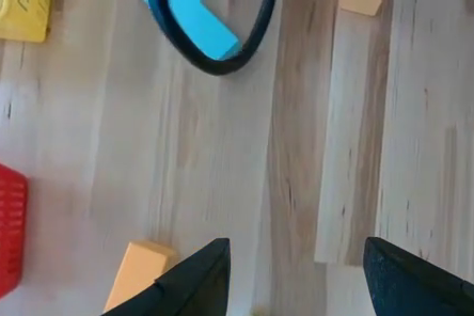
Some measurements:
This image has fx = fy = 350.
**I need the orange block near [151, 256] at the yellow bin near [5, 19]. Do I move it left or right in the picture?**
Left

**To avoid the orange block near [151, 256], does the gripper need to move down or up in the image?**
Up

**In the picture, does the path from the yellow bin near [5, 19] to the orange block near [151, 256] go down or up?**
Down

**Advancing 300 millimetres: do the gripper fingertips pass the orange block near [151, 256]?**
Yes

